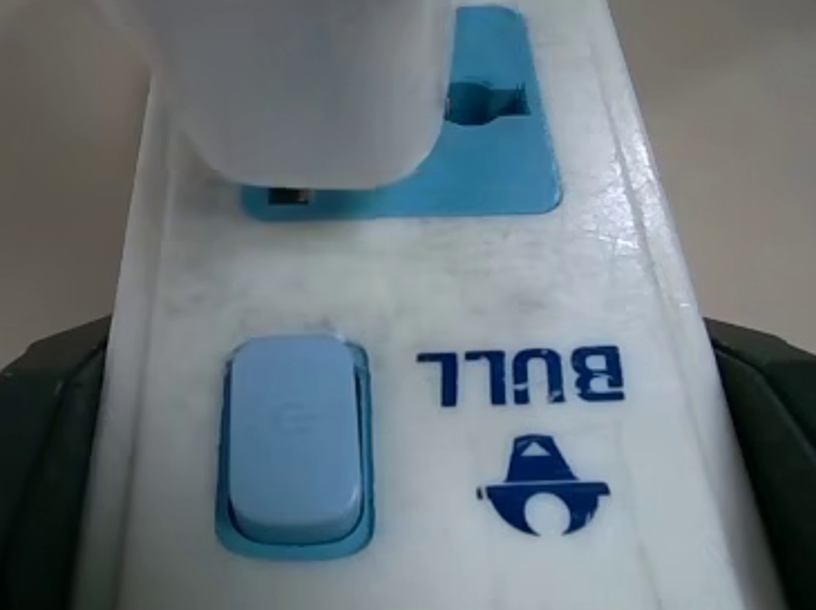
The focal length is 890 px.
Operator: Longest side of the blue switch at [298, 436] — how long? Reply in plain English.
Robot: The longest side of the blue switch at [298, 436] is approximately 18 mm.
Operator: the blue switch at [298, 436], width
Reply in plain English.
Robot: Width-wise, the blue switch at [298, 436] comes in at 12 mm.
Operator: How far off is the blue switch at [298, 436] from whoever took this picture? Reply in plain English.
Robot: The estimated depth of the blue switch at [298, 436] from the camera is 75 mm.
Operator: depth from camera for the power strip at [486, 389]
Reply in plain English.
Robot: Measured from the camera, the power strip at [486, 389] is 79 mm away.
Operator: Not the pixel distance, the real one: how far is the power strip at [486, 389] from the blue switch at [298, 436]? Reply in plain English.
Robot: The blue switch at [298, 436] lies at a distance from the power strip at [486, 389] of about 18 mm.
